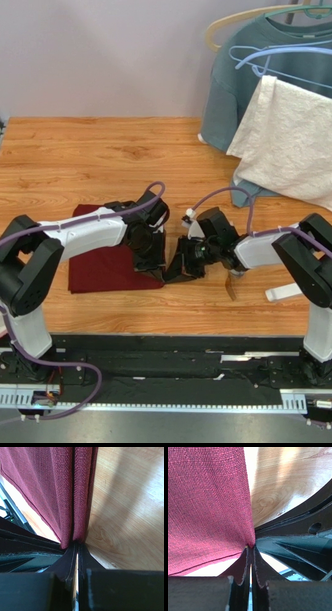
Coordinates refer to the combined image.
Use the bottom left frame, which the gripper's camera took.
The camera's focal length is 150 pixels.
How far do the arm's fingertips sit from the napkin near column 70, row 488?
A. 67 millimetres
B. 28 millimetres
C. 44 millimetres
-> A.
